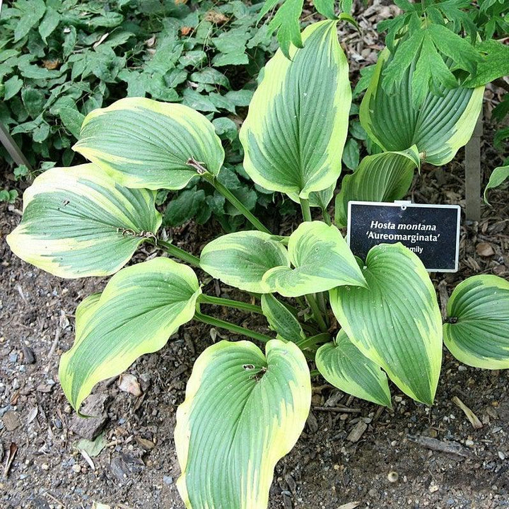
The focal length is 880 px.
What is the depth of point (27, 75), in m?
1.086
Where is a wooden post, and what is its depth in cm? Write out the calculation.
Position in the image: (474, 173)
Opposite edges: (471, 220), (481, 112)
Size in pixels = sqrt((481 - 471)^2 + (220 - 112)^2) = 108 px
Real size ≈ 12.4 cm
Depth = focal length * real size / size in pixels = 880 * 12.4 / 108 = 101.0 cm
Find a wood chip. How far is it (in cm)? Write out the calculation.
Position in the image: (440, 445)
Opposite edges: (406, 437), (470, 454)
Size in pixels = sqrt((470 - 406)^2 + (454 - 437)^2) = 66 px
Real size ≈ 7.0 cm
Depth = focal length * real size / size in pixels = 880 * 7.0 / 66 = 93.3 cm
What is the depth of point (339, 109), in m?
0.886
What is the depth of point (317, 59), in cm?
89.6
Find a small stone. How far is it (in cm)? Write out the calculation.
Position in the image: (93, 421)
Opposite edges: (80, 436), (104, 394)
Size in pixels = sqrt((104 - 80)^2 + (436 - 394)^2) = 48 px
Real size ≈ 5.5 cm
Depth = focal length * real size / size in pixels = 880 * 5.5 / 48 = 100.8 cm
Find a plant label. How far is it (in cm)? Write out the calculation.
Position in the image: (407, 230)
Opposite edges: (348, 218), (458, 240)
Size in pixels = sqrt((458 - 348)^2 + (240 - 218)^2) = 112 px
Real size ≈ 11.8 cm
Depth = focal length * real size / size in pixels = 880 * 11.8 / 112 = 92.7 cm
